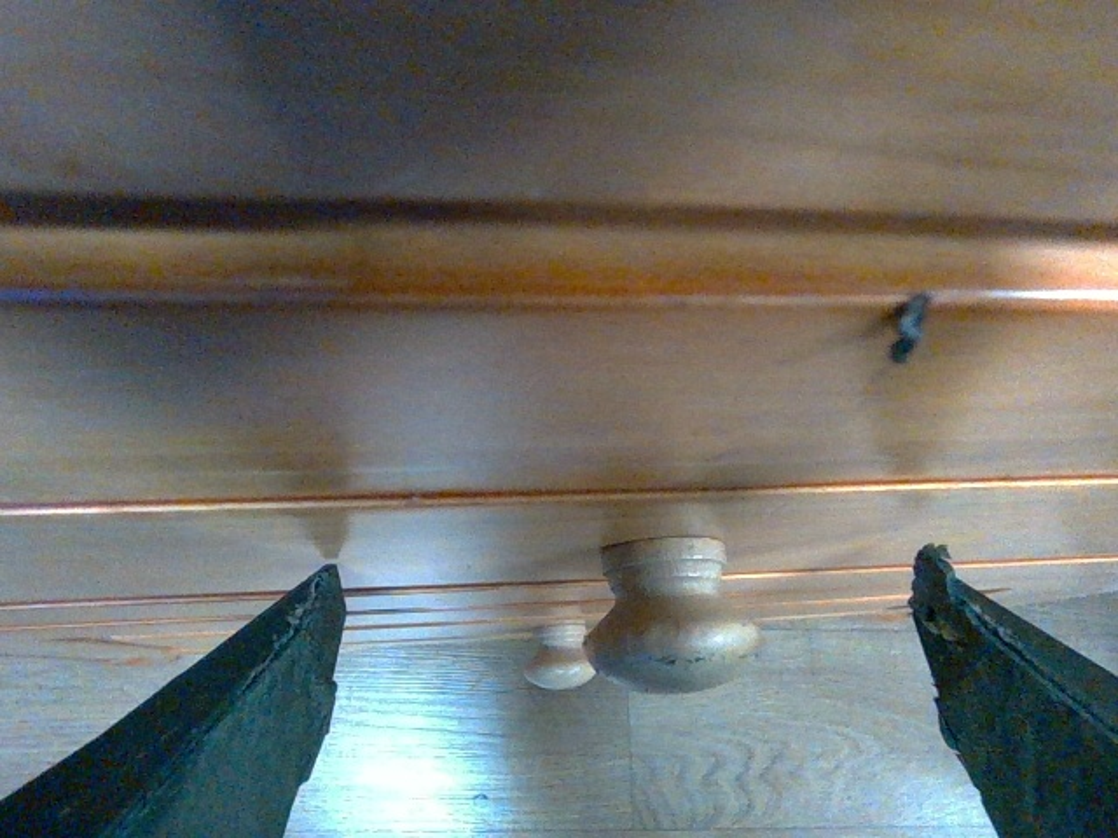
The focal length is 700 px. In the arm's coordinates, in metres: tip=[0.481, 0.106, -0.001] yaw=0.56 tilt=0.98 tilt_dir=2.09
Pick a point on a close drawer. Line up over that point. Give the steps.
Close drawer: at (526, 402)
Going straight down, the gripper lands at: (614, 583)
Gap right in the image ≈ -0.014 m
Gap up in the image ≈ 0.004 m
Image right, in the arm's axes = (cos(yaw), sin(yaw)) = (cos(0.56), sin(0.56)) = (0.847, 0.531)
Image up, in the arm's axes = (-sin(yaw), cos(yaw)) = (-0.531, 0.847)
Move = gap right × image right + gap up × image up = -0.014 × (0.847, 0.531) + 0.004 × (-0.531, 0.847) = (-0.014, -0.004) m
New position = tip + move = (0.481, 0.106) + (-0.014, -0.004) = (0.467, 0.102) m
Length of the move = √((-0.014)² + (-0.004)²) = 0.015 m
Lined up to begin with (within 0.02 m)? 0.015 < 0.02, so yes
